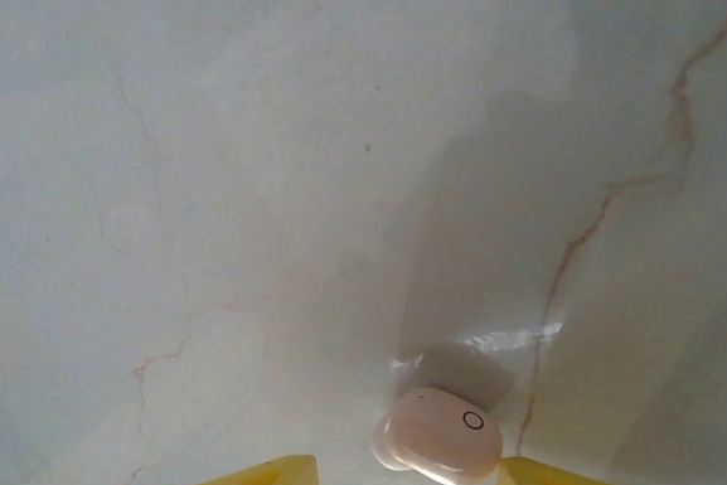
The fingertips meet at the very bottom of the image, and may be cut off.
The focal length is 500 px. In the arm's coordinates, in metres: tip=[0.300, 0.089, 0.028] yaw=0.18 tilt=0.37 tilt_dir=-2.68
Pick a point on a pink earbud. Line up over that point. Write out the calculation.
Pink earbud: at (439, 436)
Going straight down, the gripper lands at: (409, 476)
Offset right in the picture ~ 0.004 m
Offset up in the picture ~ 0.010 m
Picture right, in the arm's axes = (cos(yaw), sin(yaw)) = (cos(0.18), sin(0.18)) = (0.984, 0.179)
Picture up, in the arm's axes = (-sin(yaw), cos(yaw)) = (-0.179, 0.984)
Move = offset right * picture right + offset up * picture up = 0.004 * (0.984, 0.179) + 0.010 * (-0.179, 0.984) = (0.002, 0.011) m
Target = tip + move = (0.300, 0.089) + (0.002, 0.011) = (0.302, 0.100) m
Distance to move = sqrt(0.002**2 + 0.011**2) = 0.011 m
Lined up before moving (within 0.02 m)? 0.011 < 0.02, so yes
